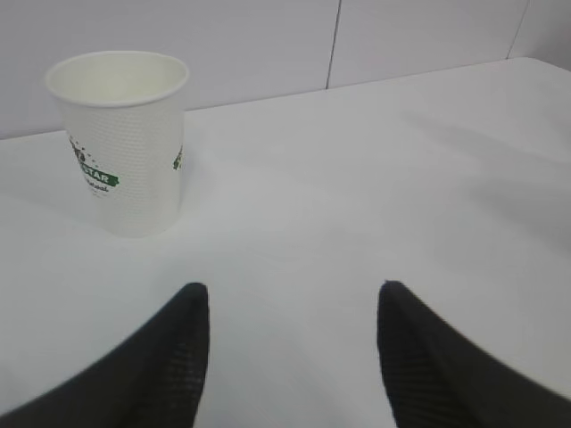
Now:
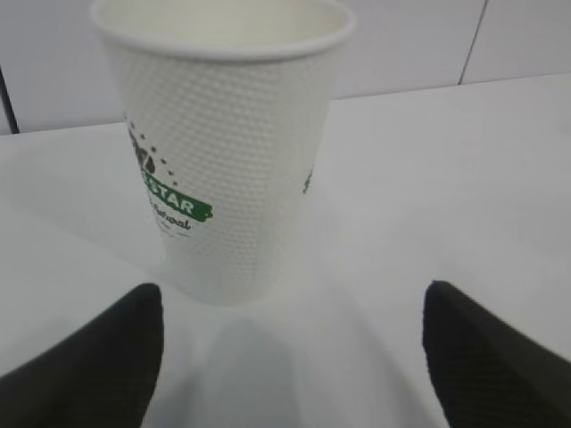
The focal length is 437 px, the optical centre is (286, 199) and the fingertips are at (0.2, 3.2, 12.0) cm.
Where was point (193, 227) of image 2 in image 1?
[109, 190]
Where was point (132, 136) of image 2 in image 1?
[71, 142]
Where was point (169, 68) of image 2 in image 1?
[86, 111]
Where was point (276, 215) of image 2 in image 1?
[156, 181]
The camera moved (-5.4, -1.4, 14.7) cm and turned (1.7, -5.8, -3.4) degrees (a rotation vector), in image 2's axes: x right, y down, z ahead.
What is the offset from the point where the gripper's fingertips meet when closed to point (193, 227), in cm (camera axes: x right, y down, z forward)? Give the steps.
In image 1: (109, 190)
Lens distortion: small, but there's too little parallax to triangulate reliably
Estimated depth ≈ 16.2 cm
Right of the camera = (x - centre x) · depth / focal length = (193 - 286) · 16.2 / 437 = -3.4 cm
Down from the camera = (y - centre y) · depth / focal length = (227 - 199) · 16.2 / 437 = 1.0 cm
Offset = (right, down, depth) - fingertips = (-3.4, 1.0, 16.2) - (0.2, 3.2, 12.0) = (-3.6, -2.2, 4.2) cm
Between the fingers? no
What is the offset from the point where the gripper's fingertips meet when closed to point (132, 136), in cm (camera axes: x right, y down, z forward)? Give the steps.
In image 1: (71, 142)
Lens distortion: small, but there's too little parallax to triangulate reliably
Estimated depth ≈ 15.1 cm
Right of the camera = (x - centre x) · depth / focal length = (132 - 286) · 15.1 / 437 = -5.3 cm
Down from the camera = (y - centre y) · depth / focal length = (136 - 199) · 15.1 / 437 = -2.2 cm
Offset = (right, down, depth) - fingertips = (-5.3, -2.2, 15.1) - (0.2, 3.2, 12.0) = (-5.5, -5.4, 3.1) cm
Between the fingers? no
